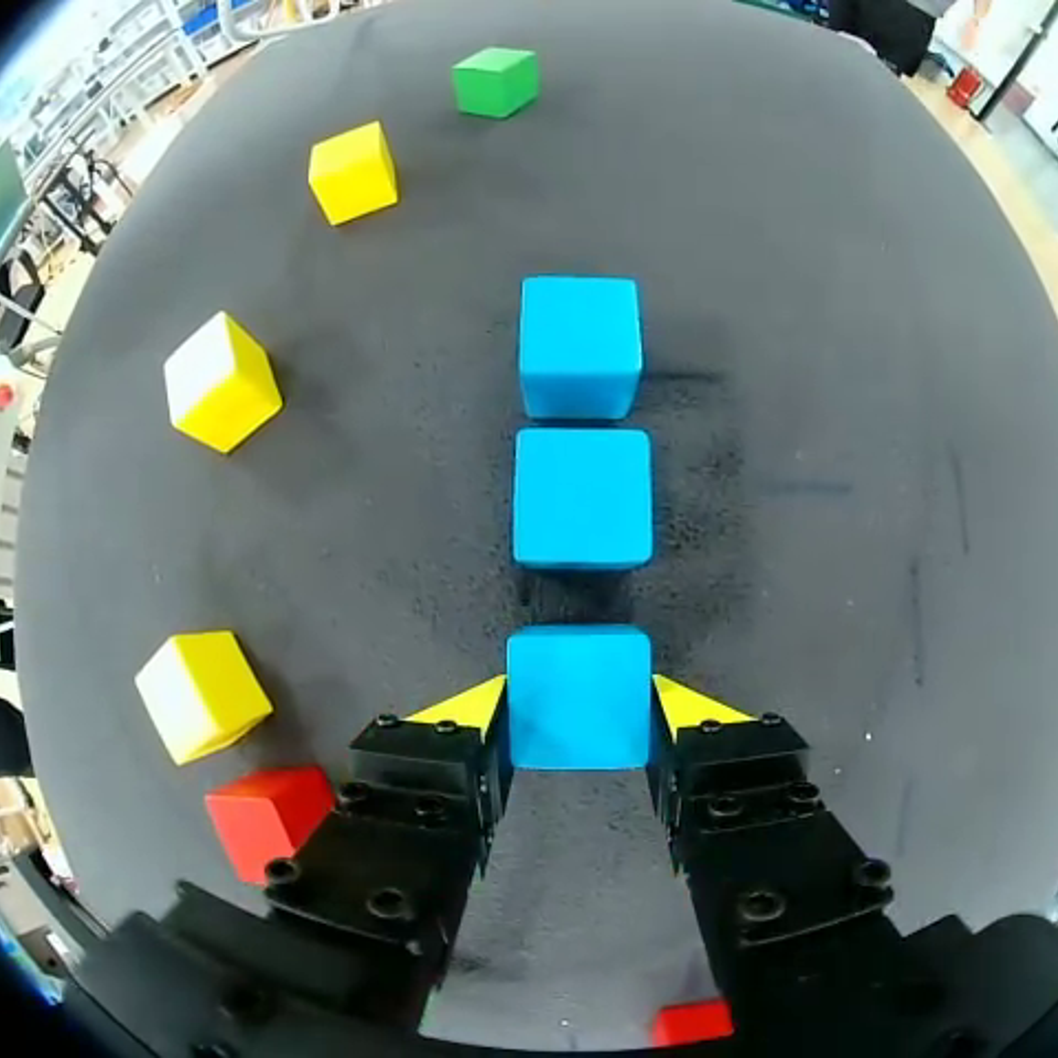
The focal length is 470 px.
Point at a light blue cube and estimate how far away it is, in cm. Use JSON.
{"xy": [578, 325], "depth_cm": 10.7}
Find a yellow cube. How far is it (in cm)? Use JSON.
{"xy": [232, 699], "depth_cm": 9.5}
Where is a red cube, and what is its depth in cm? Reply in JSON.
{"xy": [265, 814], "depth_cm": 7.8}
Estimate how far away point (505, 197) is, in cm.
14.7
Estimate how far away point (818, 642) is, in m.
0.121
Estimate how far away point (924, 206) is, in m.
0.163
